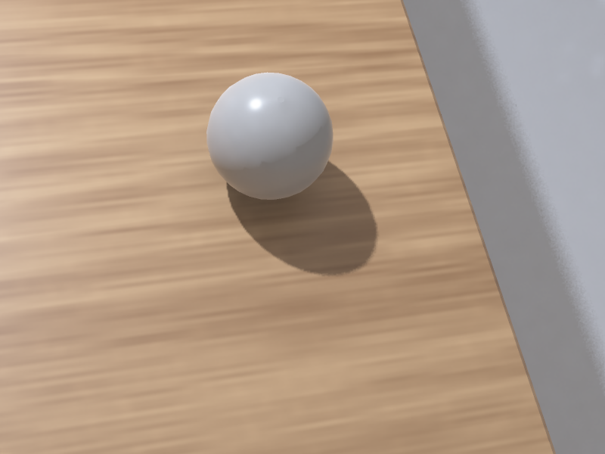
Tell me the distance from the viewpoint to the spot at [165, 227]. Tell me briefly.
0.398 m or so.
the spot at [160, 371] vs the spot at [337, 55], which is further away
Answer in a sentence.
The spot at [337, 55] is more distant.
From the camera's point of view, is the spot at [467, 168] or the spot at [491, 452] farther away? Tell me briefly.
the spot at [467, 168]
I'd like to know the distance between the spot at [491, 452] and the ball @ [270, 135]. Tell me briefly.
Looks like 0.124 m.
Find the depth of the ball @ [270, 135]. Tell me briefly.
About 0.377 m from the camera.
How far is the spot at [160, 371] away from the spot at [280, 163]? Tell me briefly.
Looks like 0.076 m.
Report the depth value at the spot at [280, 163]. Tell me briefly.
0.380 m, roughly.
